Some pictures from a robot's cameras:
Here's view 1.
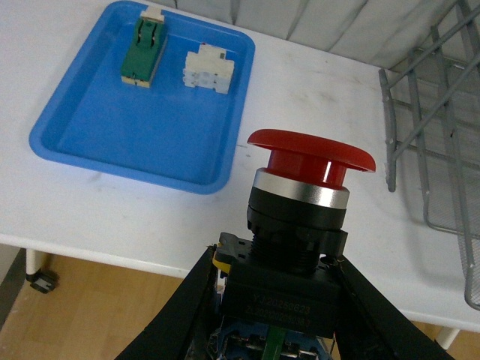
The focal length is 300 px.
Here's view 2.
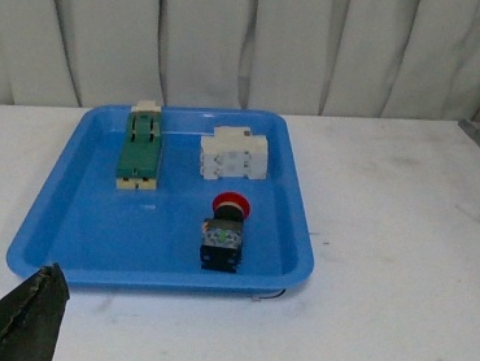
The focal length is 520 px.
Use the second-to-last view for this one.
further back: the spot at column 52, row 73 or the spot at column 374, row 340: The spot at column 52, row 73.
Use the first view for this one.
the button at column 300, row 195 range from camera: 8.0 centimeters.
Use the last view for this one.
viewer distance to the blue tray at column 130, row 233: 51.6 centimeters.
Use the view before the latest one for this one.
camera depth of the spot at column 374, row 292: 7.7 centimeters.
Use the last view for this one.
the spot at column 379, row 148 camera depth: 69.1 centimeters.
